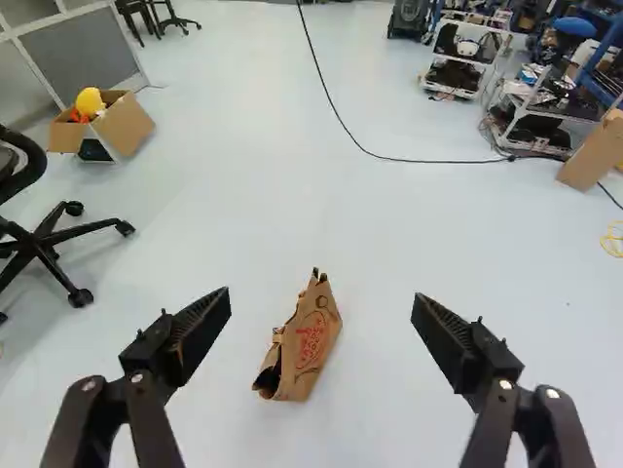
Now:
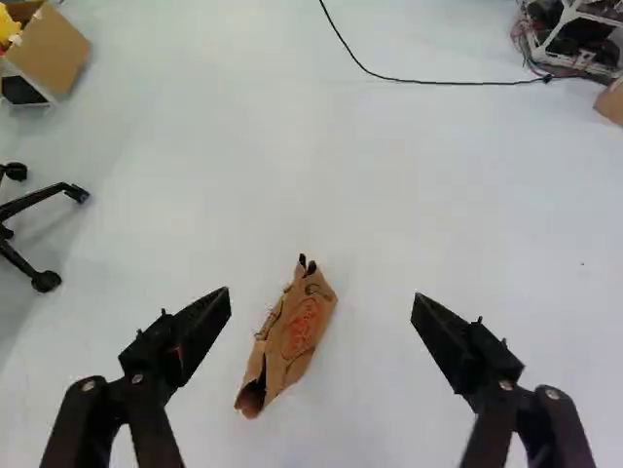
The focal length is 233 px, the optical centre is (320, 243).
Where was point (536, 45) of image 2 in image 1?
[499, 135]
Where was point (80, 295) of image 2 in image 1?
[107, 313]
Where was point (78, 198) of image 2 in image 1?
[124, 232]
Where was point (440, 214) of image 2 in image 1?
[432, 257]
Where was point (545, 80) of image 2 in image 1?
[510, 159]
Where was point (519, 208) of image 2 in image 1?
[501, 254]
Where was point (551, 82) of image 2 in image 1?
[515, 161]
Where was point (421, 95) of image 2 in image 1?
[410, 169]
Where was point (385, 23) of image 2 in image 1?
[380, 121]
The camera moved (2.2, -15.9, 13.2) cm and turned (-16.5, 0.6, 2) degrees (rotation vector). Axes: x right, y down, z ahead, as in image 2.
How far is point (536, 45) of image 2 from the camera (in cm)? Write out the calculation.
In image 1: (499, 135)
Lens distortion: too large to triangulate
Depth by eye ≈ 134.3 cm
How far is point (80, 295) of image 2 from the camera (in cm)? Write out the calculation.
In image 1: (107, 313)
Lens distortion: small
Without the rotation = (107, 313) rotated by (16.5, -0.6, -2) degrees = (114, 251)
Parallax in y = 251 − 295 = -44 px
Pixels from centre = 251 − 243 = 8 px
Depth = (focal length × move down − pixels from centre × move ahead) / parallax = (233 × (-15.9) − 8 × 13.2) / (-44) = (-3704.7 − 105.6) / (-44) = -3810.3 / (-44) = 86.6 cm
